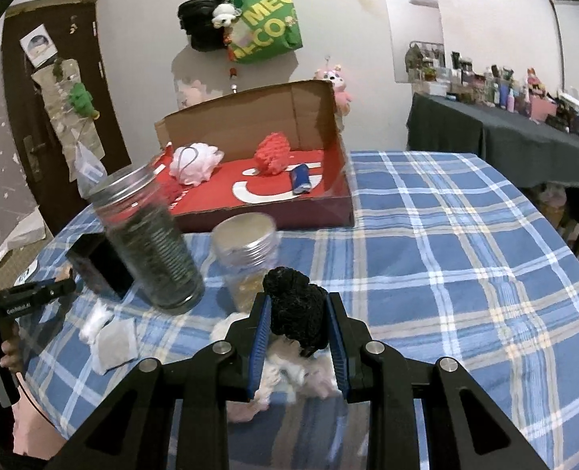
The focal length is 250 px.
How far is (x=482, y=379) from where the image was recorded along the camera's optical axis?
3.81 inches

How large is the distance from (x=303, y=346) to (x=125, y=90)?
5.958ft

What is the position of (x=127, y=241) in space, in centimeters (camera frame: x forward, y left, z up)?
(15.2, 11.8, -0.4)

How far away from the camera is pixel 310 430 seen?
10.8 centimetres

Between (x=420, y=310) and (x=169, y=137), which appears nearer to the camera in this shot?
(x=420, y=310)

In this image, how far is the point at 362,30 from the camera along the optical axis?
2.794 feet

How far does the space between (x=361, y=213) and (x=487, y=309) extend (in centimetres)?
17.3

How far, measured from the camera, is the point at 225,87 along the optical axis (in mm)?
1132

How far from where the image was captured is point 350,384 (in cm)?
6.4

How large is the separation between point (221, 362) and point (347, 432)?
94 millimetres

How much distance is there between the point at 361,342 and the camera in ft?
0.260

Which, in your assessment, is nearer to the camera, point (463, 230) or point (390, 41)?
point (463, 230)

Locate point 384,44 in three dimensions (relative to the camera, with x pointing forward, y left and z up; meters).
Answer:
(0.874, -0.457, 0.937)

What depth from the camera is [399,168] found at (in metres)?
0.358

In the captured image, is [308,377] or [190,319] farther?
[190,319]

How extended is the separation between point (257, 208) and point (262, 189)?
0.397ft

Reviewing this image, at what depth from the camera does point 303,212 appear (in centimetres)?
24.4

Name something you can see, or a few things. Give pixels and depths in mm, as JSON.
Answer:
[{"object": "black knitted ball", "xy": [296, 308], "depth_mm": 108}]
